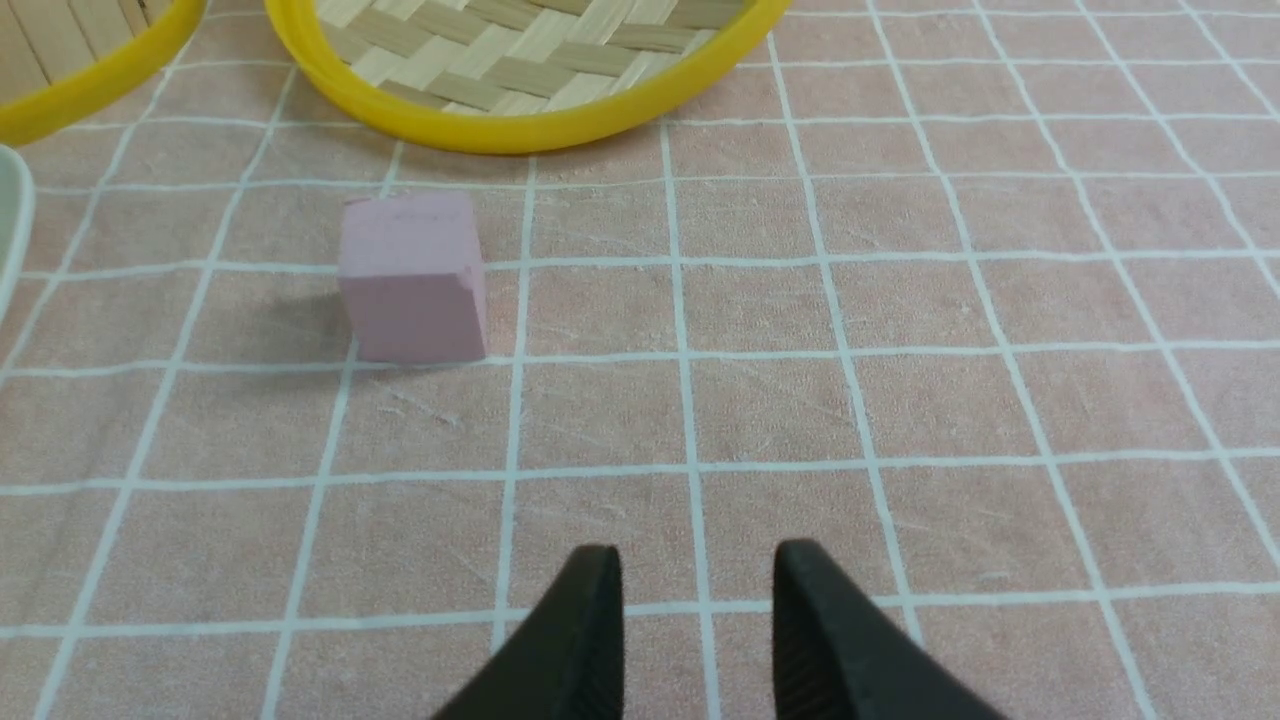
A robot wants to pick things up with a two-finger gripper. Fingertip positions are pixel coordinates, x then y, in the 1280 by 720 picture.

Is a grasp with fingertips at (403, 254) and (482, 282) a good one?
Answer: No

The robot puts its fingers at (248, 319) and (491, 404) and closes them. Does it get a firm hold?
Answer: No

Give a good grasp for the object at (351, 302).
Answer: [[323, 306], [521, 294]]

